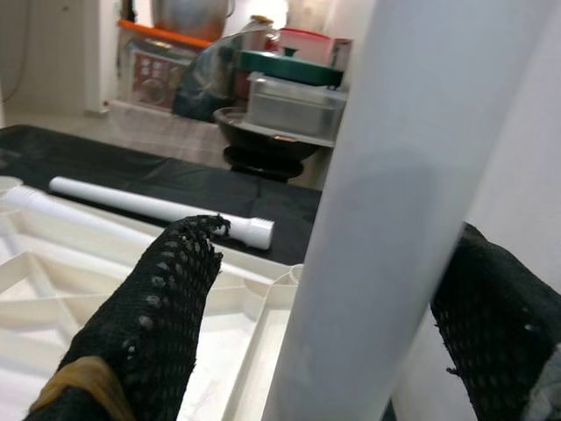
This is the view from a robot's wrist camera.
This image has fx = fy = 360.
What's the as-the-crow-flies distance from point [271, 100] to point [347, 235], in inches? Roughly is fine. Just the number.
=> 35
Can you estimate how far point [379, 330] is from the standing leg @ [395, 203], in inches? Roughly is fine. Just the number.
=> 1
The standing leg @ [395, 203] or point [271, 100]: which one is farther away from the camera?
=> point [271, 100]
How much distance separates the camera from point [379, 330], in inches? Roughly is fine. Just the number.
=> 3
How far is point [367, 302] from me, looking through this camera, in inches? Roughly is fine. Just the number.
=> 3
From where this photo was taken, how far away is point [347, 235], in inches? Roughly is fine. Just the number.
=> 3
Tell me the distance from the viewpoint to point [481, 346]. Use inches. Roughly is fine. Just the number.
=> 3
